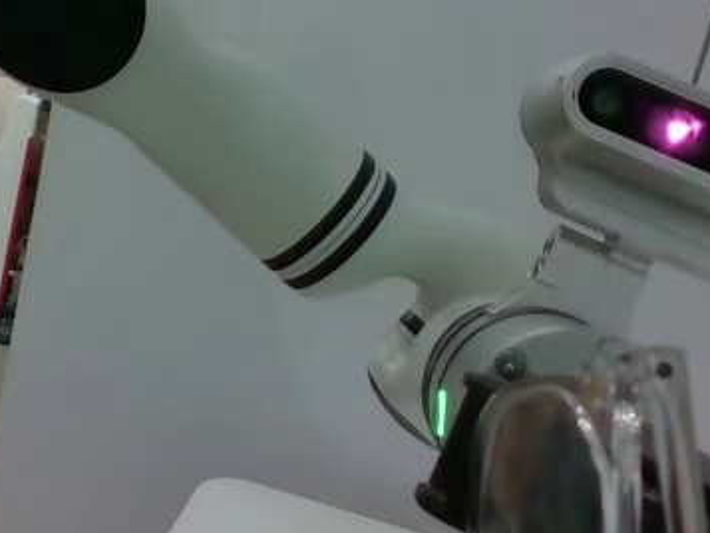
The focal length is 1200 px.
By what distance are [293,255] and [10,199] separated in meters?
1.586

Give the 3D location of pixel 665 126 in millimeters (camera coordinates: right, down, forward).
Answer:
(92, -42, 366)

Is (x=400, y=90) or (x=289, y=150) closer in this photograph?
(x=289, y=150)

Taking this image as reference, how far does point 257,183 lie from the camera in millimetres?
447

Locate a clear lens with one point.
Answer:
(589, 512)

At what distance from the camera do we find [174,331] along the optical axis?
78.0cm

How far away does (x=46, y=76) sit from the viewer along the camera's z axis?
0.397 meters

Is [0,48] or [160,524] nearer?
[0,48]

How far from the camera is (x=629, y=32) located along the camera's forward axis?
69.7cm

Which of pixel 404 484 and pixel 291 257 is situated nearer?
pixel 291 257

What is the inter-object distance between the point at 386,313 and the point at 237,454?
0.141m

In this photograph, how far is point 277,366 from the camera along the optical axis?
2.546ft

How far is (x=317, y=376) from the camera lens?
0.774 m

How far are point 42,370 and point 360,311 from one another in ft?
0.727

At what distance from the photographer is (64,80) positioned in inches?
15.72

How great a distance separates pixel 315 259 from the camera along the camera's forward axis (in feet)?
1.541

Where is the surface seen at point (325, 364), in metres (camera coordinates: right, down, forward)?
(-0.019, 0.063, 0.771)

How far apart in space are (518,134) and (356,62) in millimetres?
105
